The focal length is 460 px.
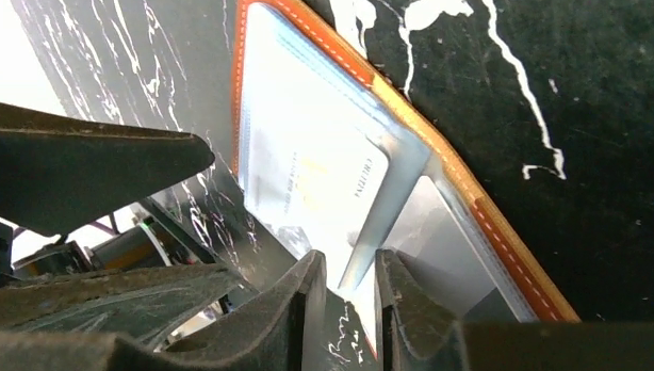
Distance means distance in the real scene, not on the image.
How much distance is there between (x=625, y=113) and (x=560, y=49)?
0.055ft

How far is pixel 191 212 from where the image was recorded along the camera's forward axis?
356mm

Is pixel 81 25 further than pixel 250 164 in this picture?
Yes

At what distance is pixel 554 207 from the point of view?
0.325 feet

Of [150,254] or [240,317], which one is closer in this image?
[240,317]

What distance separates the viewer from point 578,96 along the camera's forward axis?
0.278 feet

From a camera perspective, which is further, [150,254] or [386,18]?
[150,254]

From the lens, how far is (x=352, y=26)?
127 mm

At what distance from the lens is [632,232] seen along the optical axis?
87mm

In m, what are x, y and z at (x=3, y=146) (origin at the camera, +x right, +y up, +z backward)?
(-0.098, 0.012, -0.150)

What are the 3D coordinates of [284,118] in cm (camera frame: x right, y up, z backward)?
(-1.3, 2.2, -15.3)

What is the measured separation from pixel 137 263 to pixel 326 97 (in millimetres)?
348

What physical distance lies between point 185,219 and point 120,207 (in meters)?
0.196

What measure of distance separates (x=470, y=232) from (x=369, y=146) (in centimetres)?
3.7

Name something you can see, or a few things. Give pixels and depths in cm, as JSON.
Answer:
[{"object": "lifted sleeve", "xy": [388, 209], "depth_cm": 13.7}]

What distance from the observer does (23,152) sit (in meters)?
0.154

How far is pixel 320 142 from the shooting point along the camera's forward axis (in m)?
0.145

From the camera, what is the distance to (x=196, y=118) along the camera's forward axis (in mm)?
252
